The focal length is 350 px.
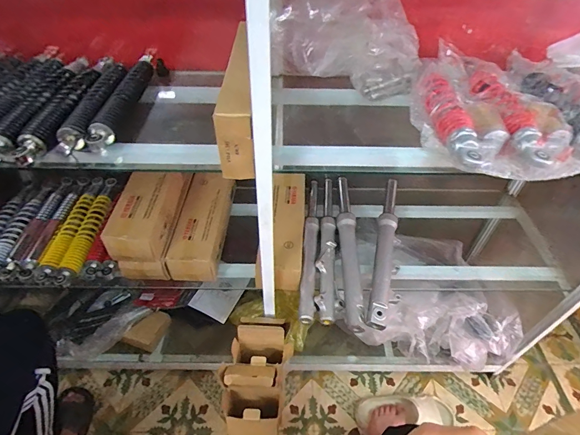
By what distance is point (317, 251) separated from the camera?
857 mm

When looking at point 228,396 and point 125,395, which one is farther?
point 125,395

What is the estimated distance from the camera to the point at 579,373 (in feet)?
3.79

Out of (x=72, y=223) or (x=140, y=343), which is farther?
(x=140, y=343)

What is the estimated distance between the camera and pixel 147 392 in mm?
1104

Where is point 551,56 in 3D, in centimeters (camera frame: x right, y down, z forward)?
(57.8, -35.6, 76.9)

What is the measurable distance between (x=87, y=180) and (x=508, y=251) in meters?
1.32

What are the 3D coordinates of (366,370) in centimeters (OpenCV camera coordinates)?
(25.4, 50.8, 115.2)

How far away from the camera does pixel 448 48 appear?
72.6 cm

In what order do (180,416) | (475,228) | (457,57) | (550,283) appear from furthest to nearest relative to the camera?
(475,228), (180,416), (550,283), (457,57)

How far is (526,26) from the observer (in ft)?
2.67

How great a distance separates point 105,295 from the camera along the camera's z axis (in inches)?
43.87

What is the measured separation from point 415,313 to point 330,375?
0.39 metres

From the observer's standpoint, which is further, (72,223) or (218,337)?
(218,337)

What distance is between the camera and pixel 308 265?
2.723ft

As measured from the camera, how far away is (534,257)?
3.293ft

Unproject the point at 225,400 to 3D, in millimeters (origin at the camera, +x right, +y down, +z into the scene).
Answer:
(-138, 394, 750)

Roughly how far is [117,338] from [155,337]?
0.380ft

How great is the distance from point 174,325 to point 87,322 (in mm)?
277

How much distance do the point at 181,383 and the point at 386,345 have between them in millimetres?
670

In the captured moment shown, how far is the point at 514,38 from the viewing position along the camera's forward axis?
32.57 inches

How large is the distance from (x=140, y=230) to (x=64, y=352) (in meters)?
0.64

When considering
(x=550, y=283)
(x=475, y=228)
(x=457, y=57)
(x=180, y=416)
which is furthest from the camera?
(x=475, y=228)
